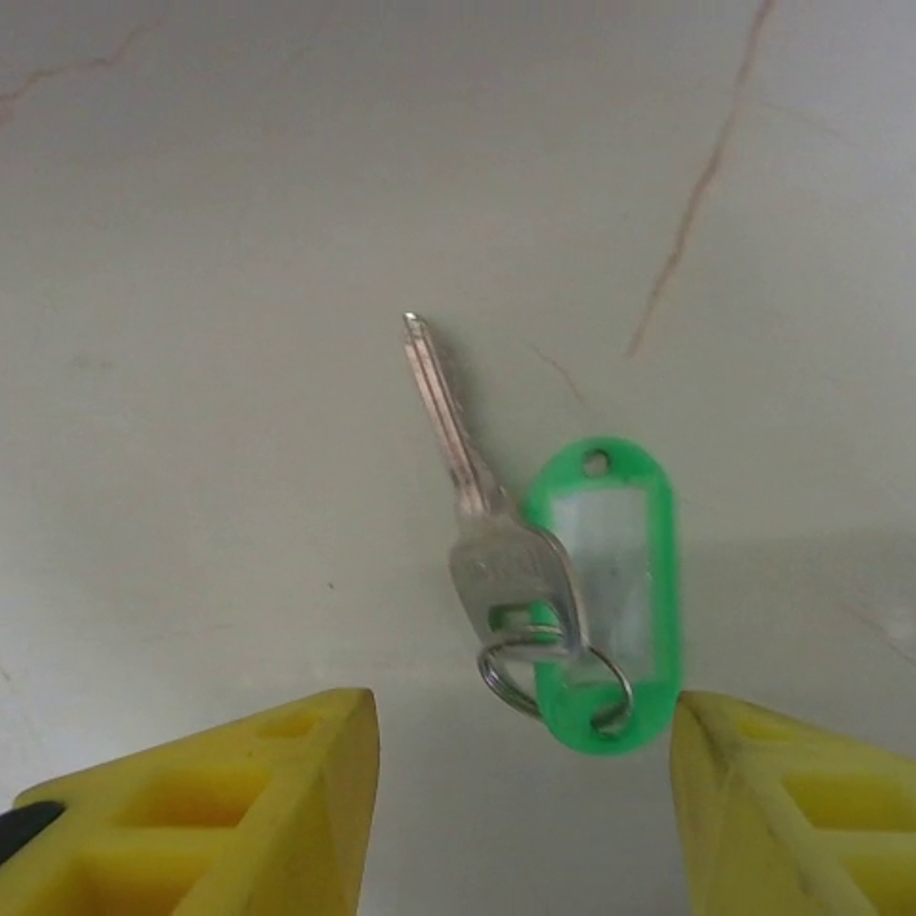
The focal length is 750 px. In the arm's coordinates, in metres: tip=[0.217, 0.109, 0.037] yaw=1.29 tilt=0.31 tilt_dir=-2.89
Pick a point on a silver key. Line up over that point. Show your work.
Silver key: at (508, 563)
Going straight down, the gripper lands at: (543, 663)
Offset right in the image ≈ -0.006 m
Offset up in the image ≈ 0.014 m
Image right, in the arm's axes = (cos(yaw), sin(yaw)) = (cos(1.29), sin(1.29)) = (0.277, 0.961)
Image up, in the arm's axes = (-sin(yaw), cos(yaw)) = (-0.961, 0.277)
Move = offset right * image right + offset up * image up = -0.006 * (0.277, 0.961) + 0.014 * (-0.961, 0.277) = (-0.015, -0.002) m
Goal = tip + move = (0.217, 0.109) + (-0.015, -0.002) = (0.202, 0.107) m
Length of the move = sqrt((-0.015)^2 + (-0.002)^2) = 0.015 m
Lined up before moving (within 0.02 m)? 0.015 < 0.02, so yes
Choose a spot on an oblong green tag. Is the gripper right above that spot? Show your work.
Oblong green tag: at (602, 495)
Going straight down, the gripper lands at: (543, 663)
Offset right in the image ≈ 0.008 m
Offset up in the image ≈ 0.024 m
Image right, in the arm's axes = (cos(yaw), sin(yaw)) = (cos(1.29), sin(1.29)) = (0.277, 0.961)
Image up, in the arm's axes = (-sin(yaw), cos(yaw)) = (-0.961, 0.277)
Move = offset right * image right + offset up * image up = 0.008 * (0.277, 0.961) + 0.024 * (-0.961, 0.277) = (-0.021, 0.014) m
Goal = tip + move = (0.217, 0.109) + (-0.021, 0.014) = (0.196, 0.123) m
Length of the move = sqrt((-0.021)^2 + 0.014^2) = 0.025 m
Lined up (within 0.02 m)? 0.025 >= 0.02, so no
